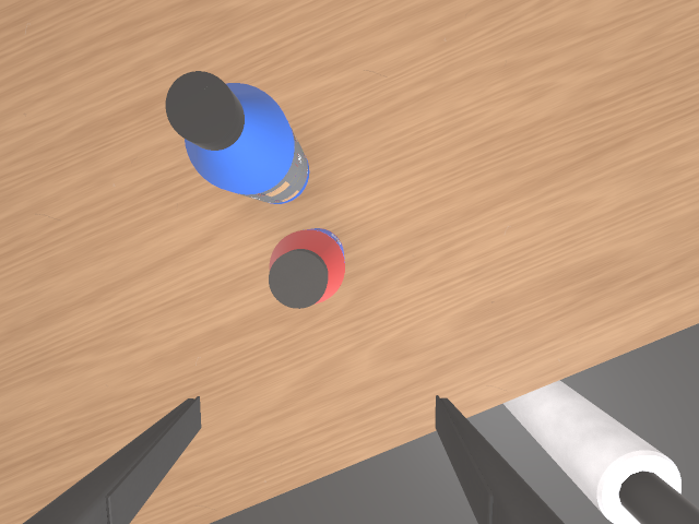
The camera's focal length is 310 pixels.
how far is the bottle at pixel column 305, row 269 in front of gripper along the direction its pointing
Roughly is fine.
6 cm
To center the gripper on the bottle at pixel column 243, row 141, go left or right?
left
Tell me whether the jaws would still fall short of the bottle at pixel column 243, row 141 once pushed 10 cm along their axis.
no
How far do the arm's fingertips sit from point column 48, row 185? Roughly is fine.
35 cm
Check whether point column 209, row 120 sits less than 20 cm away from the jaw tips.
yes
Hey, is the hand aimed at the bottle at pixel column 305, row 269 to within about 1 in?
no
